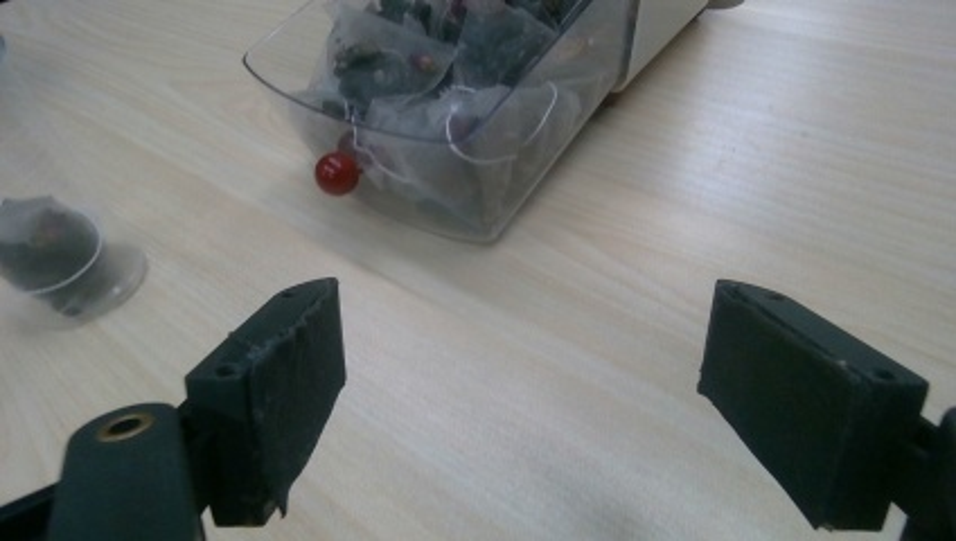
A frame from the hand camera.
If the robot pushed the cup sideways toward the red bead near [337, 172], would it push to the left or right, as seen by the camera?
right
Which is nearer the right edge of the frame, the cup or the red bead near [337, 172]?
the red bead
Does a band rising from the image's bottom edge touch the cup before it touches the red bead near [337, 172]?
yes
